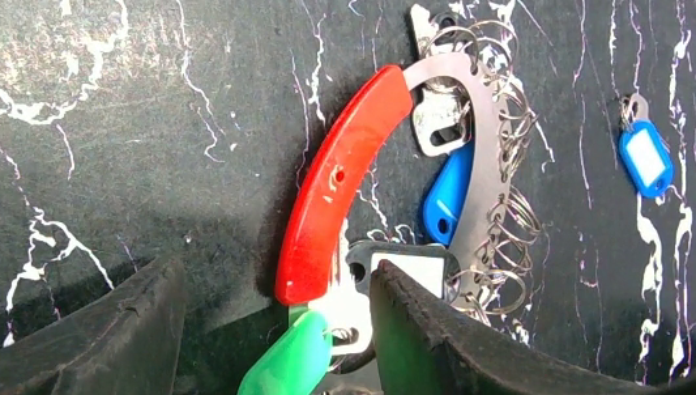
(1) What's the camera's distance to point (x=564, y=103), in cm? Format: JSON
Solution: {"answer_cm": 26.6}
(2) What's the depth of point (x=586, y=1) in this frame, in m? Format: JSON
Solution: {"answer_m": 0.274}
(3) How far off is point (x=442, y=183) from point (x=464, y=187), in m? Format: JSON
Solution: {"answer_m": 0.010}
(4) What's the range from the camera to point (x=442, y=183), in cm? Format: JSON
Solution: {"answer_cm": 21.1}
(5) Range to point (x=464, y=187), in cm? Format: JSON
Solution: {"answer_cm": 21.6}
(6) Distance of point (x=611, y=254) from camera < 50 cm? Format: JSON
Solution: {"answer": true}
